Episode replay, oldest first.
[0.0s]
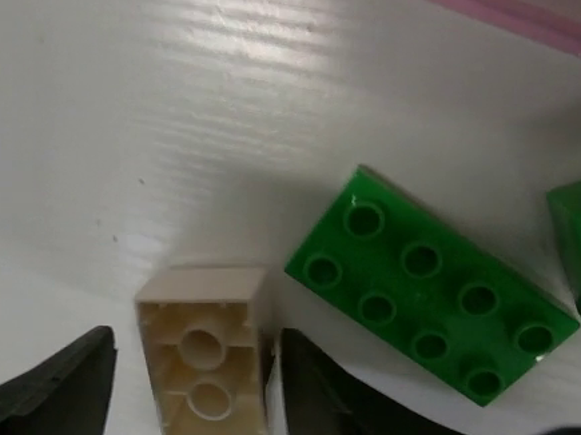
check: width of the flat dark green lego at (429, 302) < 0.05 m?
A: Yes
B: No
A
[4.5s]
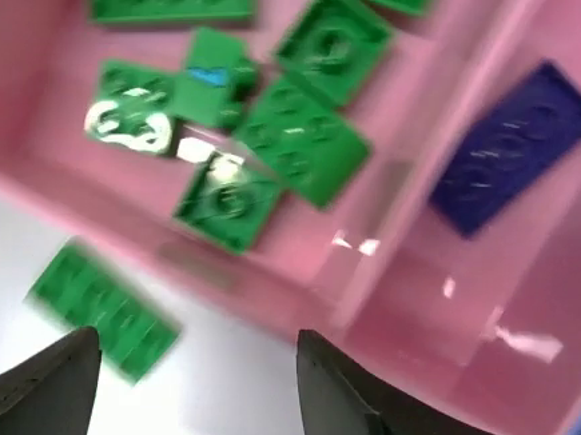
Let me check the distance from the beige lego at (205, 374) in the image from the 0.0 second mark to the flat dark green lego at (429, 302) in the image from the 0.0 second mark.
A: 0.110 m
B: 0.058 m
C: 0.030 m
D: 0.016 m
B
